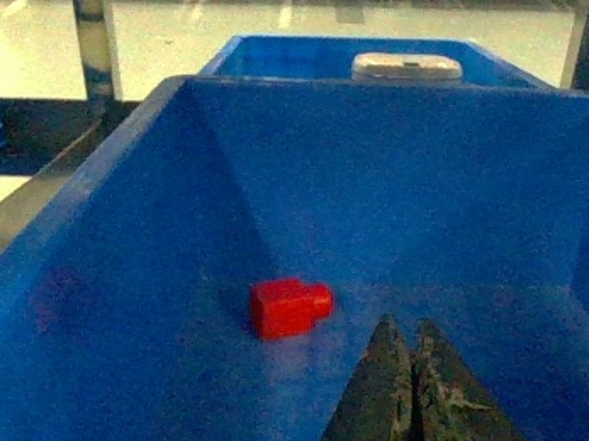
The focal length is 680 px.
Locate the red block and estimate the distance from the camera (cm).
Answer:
(289,306), 49.3 cm

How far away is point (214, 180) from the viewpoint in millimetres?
527

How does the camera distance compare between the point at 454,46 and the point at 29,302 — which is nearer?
the point at 29,302

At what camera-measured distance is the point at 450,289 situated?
1.827ft

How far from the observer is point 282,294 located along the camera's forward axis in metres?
0.499

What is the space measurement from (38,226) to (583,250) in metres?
0.426

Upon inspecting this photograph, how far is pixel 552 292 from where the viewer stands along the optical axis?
55.0 centimetres

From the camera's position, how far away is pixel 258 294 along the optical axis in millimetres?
499

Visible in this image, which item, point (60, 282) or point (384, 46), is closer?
point (60, 282)

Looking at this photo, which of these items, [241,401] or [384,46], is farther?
[384,46]

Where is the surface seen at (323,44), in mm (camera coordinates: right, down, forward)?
(41, -244, 929)

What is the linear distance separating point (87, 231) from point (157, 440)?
0.168 meters

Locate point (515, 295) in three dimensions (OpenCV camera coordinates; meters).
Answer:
(0.181, 0.062, 0.548)

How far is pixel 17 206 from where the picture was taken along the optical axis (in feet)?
2.106

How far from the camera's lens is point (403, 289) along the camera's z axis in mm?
558

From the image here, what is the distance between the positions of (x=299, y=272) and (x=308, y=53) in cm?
45.5

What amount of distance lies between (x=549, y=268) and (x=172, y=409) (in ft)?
1.053

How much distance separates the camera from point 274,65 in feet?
3.069
